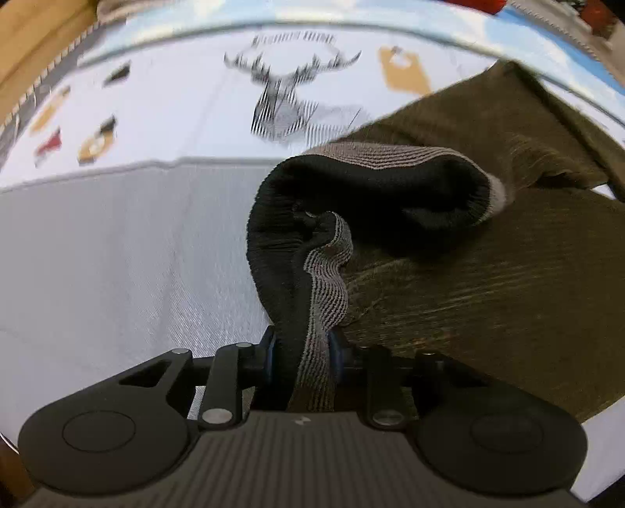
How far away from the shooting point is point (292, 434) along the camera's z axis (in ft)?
0.185

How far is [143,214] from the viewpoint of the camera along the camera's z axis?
0.832ft

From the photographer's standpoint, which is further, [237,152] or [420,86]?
[420,86]

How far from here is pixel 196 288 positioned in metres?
0.224

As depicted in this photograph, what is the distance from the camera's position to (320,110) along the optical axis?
0.298 metres

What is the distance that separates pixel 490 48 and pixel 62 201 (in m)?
0.775

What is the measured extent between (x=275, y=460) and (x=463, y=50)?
619mm

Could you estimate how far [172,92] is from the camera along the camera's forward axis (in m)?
0.329

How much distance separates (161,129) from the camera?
0.981 feet

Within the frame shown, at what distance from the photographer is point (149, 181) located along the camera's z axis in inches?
10.56

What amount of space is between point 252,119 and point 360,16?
0.360m

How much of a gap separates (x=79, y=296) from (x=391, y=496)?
0.302 meters

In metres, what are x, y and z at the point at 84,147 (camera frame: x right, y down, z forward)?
(-0.313, -0.165, 0.304)

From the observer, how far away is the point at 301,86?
31.6 cm

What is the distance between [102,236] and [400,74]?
1.381 ft

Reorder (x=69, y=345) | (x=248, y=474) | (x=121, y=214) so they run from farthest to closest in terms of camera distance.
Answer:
(x=121, y=214) > (x=69, y=345) > (x=248, y=474)

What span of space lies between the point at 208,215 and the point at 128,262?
8.8cm

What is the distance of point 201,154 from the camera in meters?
0.278

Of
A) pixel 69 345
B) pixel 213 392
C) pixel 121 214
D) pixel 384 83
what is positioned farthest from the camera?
pixel 384 83

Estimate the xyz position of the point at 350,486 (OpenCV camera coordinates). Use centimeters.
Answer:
(0.8, 4.0, 4.1)

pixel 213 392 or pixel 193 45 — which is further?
pixel 193 45

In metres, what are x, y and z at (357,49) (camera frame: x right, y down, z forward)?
(0.081, -0.325, 0.354)
